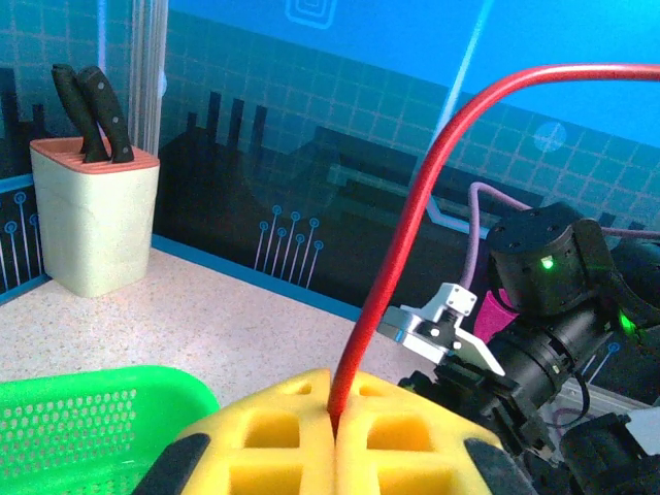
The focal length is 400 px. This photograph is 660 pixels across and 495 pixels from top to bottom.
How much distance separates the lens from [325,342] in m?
0.64

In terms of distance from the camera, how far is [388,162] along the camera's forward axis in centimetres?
65.7

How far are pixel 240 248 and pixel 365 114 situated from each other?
1.133ft

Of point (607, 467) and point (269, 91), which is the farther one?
point (269, 91)

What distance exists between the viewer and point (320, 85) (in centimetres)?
63.6

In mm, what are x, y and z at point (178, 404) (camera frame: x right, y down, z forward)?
(-143, 150, 378)

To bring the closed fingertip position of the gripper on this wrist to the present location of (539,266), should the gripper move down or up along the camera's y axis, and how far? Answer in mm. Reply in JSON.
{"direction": "up", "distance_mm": 21}

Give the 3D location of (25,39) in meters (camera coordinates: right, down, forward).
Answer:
(-0.375, -0.255, 0.489)

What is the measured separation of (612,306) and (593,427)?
19.3 cm

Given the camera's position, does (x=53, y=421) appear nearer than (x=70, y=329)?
Yes

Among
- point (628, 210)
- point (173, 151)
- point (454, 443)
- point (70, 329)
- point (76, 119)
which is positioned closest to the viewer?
point (454, 443)

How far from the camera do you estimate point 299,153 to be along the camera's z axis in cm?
68.5

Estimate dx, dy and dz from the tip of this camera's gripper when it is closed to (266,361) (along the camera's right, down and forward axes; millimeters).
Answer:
(-91, 128, 476)

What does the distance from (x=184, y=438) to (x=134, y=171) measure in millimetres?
560

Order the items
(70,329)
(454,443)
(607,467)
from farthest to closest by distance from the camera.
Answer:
1. (70,329)
2. (607,467)
3. (454,443)

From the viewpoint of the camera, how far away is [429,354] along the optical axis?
0.26 m

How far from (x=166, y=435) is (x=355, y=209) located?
44.7cm

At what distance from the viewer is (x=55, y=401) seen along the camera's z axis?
0.34 m

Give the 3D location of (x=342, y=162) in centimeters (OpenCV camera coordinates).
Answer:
(2.2, -14.2, 67.4)

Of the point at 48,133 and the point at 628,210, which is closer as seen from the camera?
the point at 48,133

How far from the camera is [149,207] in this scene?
1.999ft

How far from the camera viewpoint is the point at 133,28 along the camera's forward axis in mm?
628

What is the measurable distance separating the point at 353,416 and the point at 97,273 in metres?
0.62

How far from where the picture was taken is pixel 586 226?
26.4 centimetres

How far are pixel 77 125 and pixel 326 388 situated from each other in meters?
0.56

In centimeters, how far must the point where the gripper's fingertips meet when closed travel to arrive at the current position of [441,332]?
18.4

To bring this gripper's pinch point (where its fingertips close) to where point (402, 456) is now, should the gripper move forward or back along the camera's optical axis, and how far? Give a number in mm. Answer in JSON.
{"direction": "back", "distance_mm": 34}
